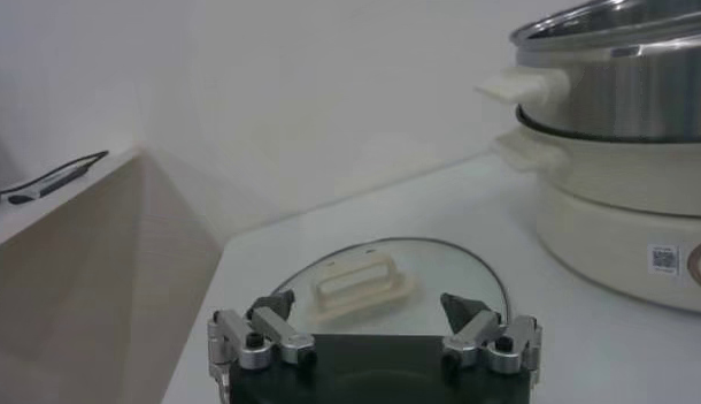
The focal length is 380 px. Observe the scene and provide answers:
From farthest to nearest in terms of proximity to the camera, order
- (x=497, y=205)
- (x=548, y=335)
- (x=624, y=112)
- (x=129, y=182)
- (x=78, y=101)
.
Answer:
(x=129, y=182), (x=78, y=101), (x=497, y=205), (x=548, y=335), (x=624, y=112)

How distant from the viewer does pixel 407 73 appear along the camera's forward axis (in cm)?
60.6

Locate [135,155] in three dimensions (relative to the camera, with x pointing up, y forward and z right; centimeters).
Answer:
(7.4, 60.9, -34.6)

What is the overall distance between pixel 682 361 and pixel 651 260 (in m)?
0.072

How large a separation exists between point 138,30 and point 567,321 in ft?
2.154

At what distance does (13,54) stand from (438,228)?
66.6 cm

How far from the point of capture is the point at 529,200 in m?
0.494

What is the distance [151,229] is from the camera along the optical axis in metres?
0.681

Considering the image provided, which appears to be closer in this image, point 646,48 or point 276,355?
point 276,355

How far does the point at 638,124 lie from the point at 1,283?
963 mm

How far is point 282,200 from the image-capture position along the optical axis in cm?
67.8

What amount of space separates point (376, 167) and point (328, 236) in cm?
16.4

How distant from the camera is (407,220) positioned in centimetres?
54.7

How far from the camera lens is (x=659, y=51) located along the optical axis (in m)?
0.215

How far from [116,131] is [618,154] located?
0.672 m

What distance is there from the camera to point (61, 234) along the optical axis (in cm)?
66.9

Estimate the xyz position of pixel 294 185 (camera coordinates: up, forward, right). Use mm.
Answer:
(28, 668, -98)

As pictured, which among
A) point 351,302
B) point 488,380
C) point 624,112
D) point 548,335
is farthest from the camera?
point 351,302

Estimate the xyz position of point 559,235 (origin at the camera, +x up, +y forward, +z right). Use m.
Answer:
(-0.032, 0.359, 0.201)

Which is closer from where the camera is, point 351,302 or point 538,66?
point 538,66

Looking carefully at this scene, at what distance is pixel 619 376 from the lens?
26.5 cm

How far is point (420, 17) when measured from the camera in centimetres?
57.4

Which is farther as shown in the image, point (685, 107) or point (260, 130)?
point (260, 130)
